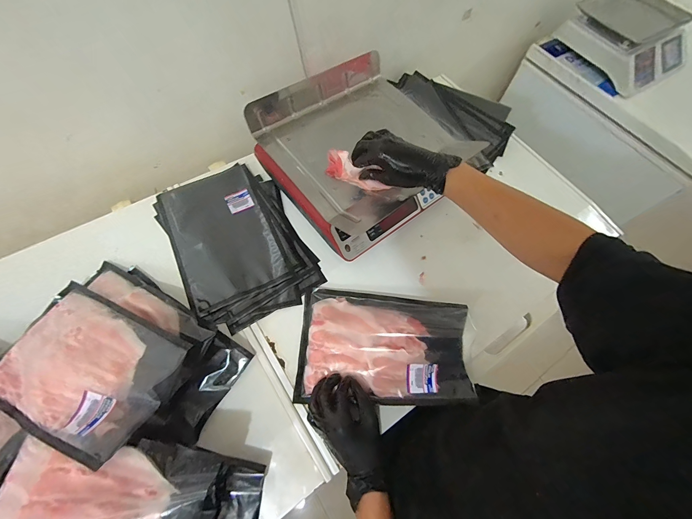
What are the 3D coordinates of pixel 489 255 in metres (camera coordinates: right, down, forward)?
(0.291, -0.009, 0.605)

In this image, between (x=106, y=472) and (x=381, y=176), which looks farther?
(x=381, y=176)

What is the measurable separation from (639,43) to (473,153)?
0.908 metres

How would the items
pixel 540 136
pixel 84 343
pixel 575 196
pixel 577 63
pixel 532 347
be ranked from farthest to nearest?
1. pixel 540 136
2. pixel 577 63
3. pixel 575 196
4. pixel 532 347
5. pixel 84 343

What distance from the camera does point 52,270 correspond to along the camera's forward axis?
54.6cm

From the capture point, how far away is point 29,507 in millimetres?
339

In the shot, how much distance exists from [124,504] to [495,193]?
2.019 feet

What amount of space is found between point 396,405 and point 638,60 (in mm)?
1388

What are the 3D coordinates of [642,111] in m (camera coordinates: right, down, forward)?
(1.003, -0.501, 1.009)

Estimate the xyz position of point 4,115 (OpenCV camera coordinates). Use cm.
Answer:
(-59.2, -25.0, 51.7)

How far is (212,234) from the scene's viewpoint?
0.618m

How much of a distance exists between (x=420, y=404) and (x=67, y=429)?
1.643 ft

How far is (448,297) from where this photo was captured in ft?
2.014

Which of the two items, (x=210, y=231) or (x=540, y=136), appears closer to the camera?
(x=210, y=231)

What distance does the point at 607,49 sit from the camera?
1.097 metres

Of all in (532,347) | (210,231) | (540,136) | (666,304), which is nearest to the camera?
(666,304)

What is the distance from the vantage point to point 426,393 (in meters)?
0.498

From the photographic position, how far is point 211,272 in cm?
58.5

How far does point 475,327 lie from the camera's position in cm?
59.2

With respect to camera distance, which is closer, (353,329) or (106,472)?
(106,472)

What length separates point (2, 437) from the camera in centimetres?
41.7

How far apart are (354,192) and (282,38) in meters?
0.346

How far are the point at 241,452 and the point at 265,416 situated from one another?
0.058 metres
